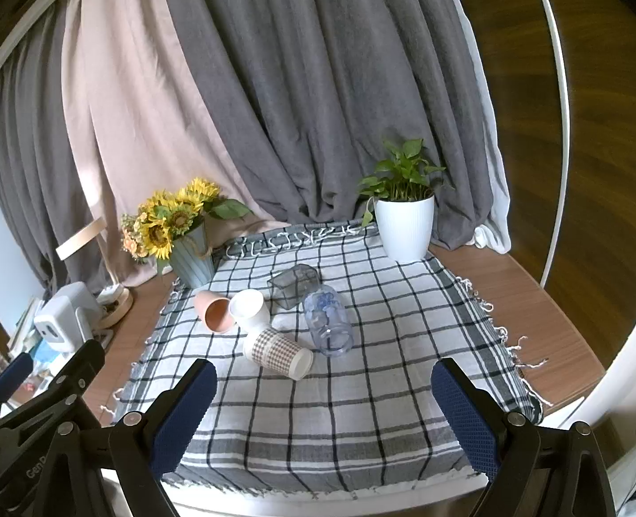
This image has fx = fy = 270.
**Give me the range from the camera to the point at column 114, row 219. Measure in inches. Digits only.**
28.8

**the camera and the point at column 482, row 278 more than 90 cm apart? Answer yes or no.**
No.

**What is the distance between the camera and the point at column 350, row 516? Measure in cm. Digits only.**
40.7

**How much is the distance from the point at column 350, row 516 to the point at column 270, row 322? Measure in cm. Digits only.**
49.1

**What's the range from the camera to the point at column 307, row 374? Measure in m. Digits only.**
0.392

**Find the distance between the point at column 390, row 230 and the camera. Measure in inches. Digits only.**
22.7

